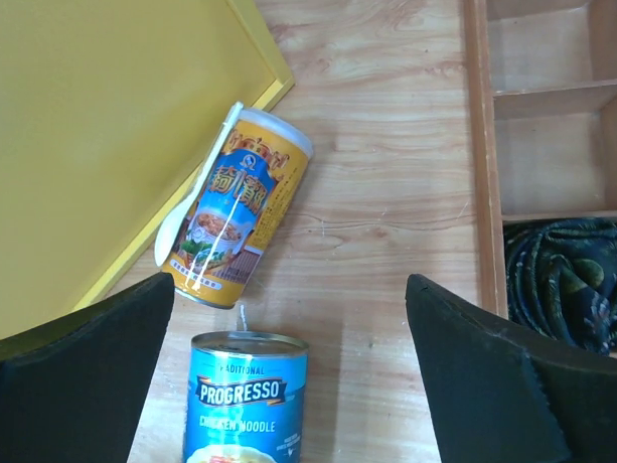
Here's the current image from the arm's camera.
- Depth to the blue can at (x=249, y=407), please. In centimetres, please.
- ~24 cm
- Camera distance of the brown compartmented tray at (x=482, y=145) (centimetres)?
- ~27 cm
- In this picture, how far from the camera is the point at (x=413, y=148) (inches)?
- ~13 in
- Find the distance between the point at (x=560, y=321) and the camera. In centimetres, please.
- ~21 cm
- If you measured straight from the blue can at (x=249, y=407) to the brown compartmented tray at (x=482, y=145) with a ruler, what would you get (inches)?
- ~9 in
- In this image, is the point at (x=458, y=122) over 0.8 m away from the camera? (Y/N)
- N
